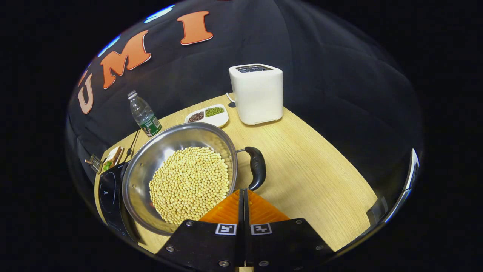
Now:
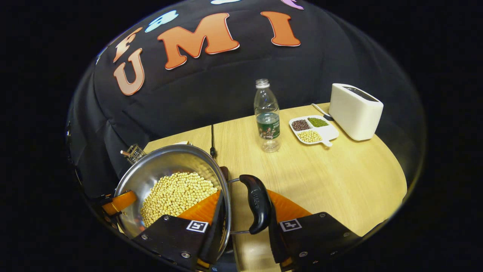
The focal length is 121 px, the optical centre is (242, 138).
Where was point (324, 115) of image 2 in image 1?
[231, 102]
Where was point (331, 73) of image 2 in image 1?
[252, 57]
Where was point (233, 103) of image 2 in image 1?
[154, 106]
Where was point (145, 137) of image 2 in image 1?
[103, 147]
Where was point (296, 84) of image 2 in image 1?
[208, 77]
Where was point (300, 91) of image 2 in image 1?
[215, 83]
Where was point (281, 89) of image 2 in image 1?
[193, 85]
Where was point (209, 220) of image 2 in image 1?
on the gripper
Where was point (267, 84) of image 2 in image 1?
[135, 94]
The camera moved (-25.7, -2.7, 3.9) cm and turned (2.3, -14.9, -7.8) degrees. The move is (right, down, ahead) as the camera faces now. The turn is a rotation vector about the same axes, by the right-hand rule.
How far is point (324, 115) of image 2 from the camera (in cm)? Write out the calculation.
In image 1: (231, 102)
Lens distortion: too large to triangulate
Depth by eye ≈ 42.5 cm
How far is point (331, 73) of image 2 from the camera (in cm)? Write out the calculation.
In image 1: (252, 57)
Lens distortion: too large to triangulate
Depth by eye ≈ 44.8 cm
